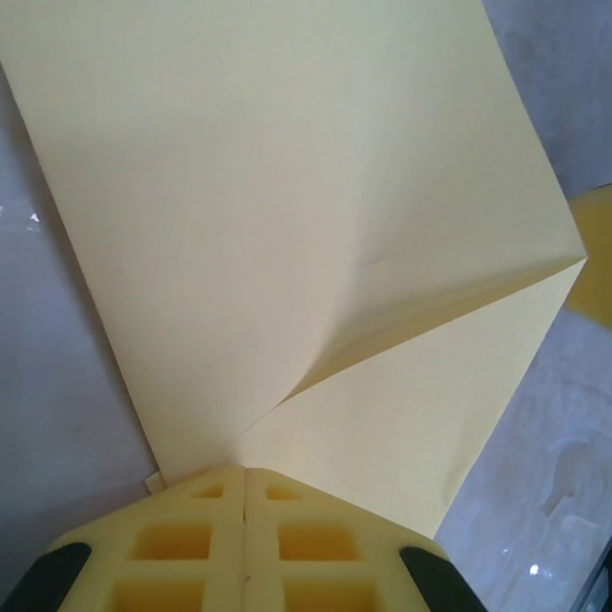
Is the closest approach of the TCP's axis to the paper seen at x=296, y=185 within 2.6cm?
No
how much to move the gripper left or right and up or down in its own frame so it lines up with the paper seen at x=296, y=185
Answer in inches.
Right 0.4in / up 2.0in
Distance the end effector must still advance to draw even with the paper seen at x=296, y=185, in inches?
Approx. 1.0in
